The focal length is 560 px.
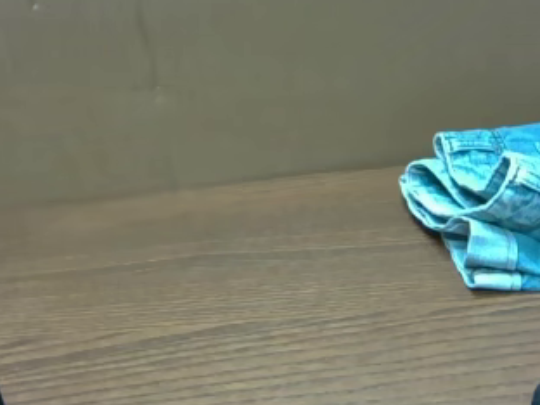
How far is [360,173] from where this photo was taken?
0.615 metres

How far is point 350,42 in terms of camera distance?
0.566 metres

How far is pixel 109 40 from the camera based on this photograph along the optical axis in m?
0.562

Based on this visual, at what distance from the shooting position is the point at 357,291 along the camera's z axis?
1.402ft

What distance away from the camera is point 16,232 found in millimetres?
594

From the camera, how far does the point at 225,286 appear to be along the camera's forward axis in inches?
17.98

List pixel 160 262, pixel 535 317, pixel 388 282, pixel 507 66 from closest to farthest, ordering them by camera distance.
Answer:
1. pixel 535 317
2. pixel 388 282
3. pixel 160 262
4. pixel 507 66

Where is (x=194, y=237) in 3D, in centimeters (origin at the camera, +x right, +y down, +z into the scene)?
(-7.2, 3.4, 53.6)

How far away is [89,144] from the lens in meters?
0.618

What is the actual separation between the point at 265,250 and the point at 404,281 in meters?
0.128

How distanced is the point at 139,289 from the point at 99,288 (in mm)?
38

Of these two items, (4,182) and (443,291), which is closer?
(443,291)

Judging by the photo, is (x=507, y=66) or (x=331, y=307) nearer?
(x=331, y=307)

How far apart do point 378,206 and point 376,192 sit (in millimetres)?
31

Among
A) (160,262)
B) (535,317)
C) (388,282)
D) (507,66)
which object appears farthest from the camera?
(507,66)

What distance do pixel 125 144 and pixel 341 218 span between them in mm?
256

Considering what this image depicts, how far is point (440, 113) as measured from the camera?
0.605m

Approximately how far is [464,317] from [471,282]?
0.036 meters

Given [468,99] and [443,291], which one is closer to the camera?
[443,291]

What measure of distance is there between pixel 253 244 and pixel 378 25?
0.252 meters

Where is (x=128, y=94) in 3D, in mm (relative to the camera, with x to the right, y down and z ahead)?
(-148, -114, 590)

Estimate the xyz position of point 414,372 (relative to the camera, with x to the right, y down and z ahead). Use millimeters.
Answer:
(89, 105, 345)

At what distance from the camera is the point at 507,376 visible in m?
0.333
